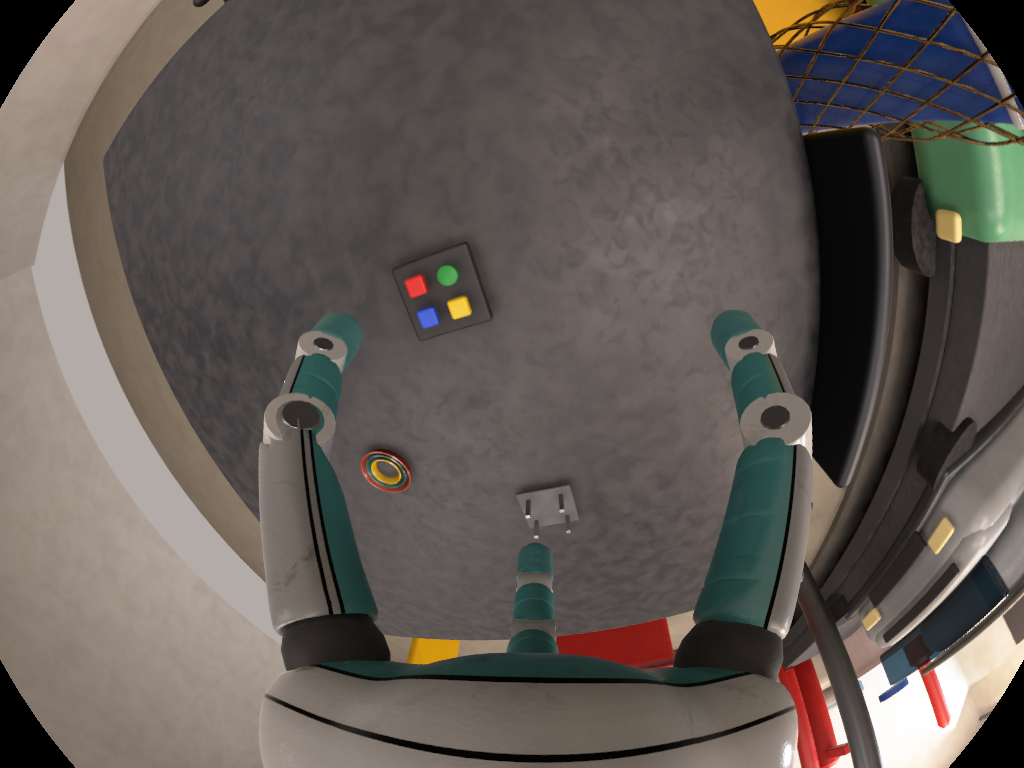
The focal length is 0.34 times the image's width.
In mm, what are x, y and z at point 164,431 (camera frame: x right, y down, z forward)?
(-3226, 441, 2088)

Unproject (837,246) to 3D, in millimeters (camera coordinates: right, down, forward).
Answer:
(482, -204, 330)

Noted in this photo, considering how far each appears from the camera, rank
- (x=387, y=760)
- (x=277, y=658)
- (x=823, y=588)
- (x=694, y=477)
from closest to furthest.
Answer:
1. (x=387, y=760)
2. (x=694, y=477)
3. (x=823, y=588)
4. (x=277, y=658)

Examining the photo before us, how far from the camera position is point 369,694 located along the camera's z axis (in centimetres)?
2.5

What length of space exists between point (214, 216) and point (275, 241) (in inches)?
6.59

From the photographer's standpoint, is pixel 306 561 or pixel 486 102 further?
pixel 486 102

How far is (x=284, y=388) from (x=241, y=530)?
3963 millimetres

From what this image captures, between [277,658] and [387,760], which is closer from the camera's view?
[387,760]

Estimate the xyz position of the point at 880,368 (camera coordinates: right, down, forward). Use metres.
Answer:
(0.542, -0.023, 0.310)

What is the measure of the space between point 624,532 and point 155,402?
361.3 centimetres

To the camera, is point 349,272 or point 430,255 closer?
point 430,255

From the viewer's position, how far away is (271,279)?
0.460 m

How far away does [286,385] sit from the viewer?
0.256 ft

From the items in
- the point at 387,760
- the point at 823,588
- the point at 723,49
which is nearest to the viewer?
the point at 387,760

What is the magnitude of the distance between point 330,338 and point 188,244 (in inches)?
27.42

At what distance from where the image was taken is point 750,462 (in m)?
0.059

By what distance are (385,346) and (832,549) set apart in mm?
4095

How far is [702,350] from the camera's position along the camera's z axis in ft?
1.548

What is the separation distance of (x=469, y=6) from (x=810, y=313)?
68.7cm

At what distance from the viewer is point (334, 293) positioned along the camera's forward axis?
0.469m

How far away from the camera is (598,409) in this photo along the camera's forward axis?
0.529 m

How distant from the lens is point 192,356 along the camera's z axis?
539 millimetres

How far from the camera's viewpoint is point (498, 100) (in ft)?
1.108
